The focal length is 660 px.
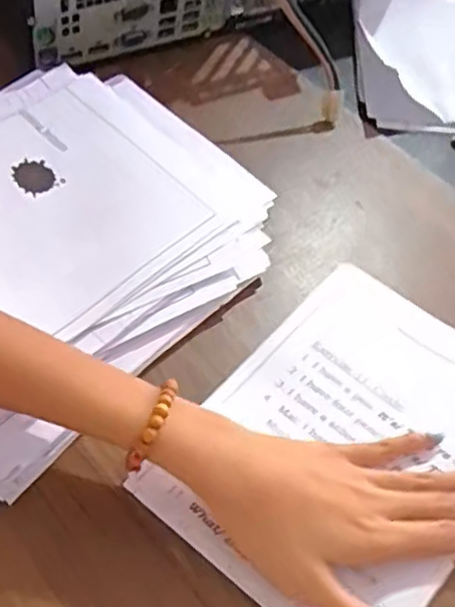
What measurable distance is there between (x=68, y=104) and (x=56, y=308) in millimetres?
157

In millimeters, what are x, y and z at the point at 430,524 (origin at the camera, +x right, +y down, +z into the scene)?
(97, 107, 317)

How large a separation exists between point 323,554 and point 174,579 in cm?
7.4

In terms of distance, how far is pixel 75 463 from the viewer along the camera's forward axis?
0.335 m

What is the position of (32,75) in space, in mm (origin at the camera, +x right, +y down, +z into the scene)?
(-134, -151, 468)

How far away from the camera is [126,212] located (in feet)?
1.335

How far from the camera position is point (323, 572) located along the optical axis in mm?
282

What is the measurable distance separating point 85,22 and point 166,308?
0.242m

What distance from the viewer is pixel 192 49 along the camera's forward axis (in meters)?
0.561

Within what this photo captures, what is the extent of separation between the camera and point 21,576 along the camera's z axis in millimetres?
290

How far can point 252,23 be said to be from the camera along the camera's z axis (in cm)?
58.7

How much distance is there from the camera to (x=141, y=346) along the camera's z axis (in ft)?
1.210

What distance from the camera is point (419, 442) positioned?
362 mm

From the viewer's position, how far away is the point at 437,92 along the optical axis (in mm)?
558

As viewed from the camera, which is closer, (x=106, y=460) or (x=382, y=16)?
(x=106, y=460)

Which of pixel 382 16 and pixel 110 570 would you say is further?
pixel 382 16

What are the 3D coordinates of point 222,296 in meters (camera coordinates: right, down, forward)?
(-0.004, -0.002, 0.403)

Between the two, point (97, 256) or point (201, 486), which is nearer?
point (201, 486)

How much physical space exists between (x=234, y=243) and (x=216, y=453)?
0.162 metres

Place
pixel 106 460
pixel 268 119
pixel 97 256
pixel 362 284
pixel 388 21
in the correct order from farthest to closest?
pixel 388 21 > pixel 268 119 > pixel 362 284 > pixel 97 256 > pixel 106 460

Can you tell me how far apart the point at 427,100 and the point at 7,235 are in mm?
337

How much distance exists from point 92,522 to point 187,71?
1.196 feet

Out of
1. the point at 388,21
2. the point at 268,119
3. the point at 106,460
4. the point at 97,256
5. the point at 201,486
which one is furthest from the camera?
the point at 388,21
